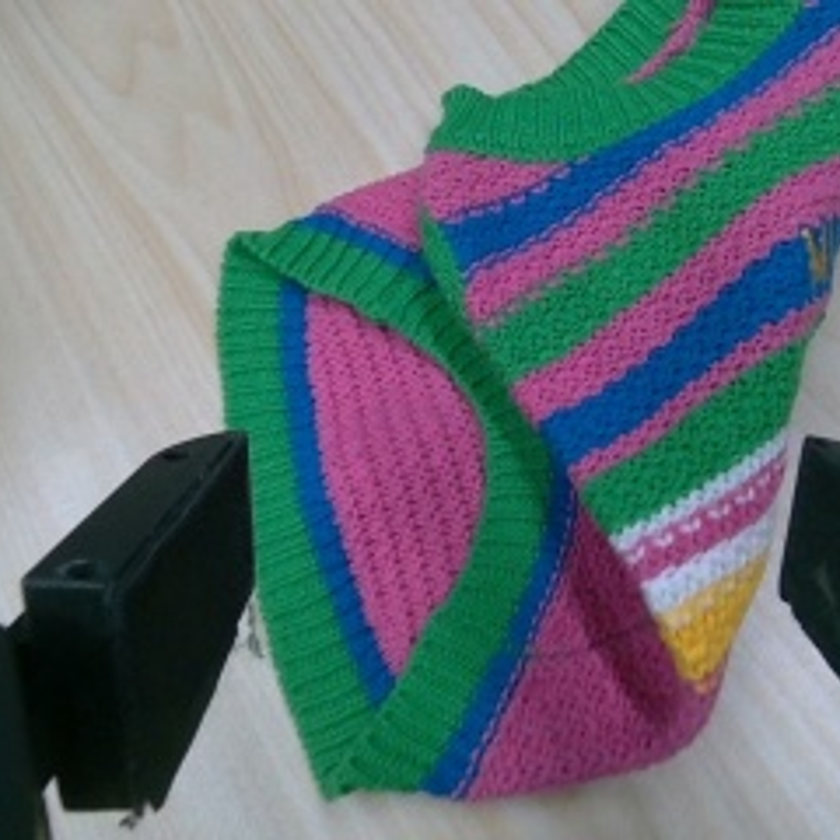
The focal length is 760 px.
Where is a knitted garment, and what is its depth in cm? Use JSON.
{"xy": [512, 334], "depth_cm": 18.1}
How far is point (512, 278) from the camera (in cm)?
18.6
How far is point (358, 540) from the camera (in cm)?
18.4
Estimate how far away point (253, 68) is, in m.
0.243
